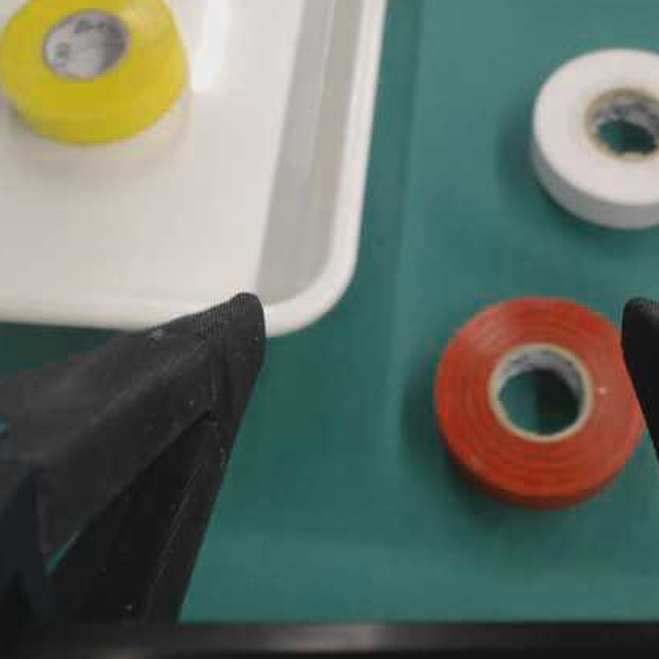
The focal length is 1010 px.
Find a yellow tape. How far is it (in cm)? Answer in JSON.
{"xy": [91, 65], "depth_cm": 42.9}
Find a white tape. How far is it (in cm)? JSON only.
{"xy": [612, 95], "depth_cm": 41.7}
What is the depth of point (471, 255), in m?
0.400
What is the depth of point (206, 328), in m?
0.139
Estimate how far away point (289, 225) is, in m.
0.403
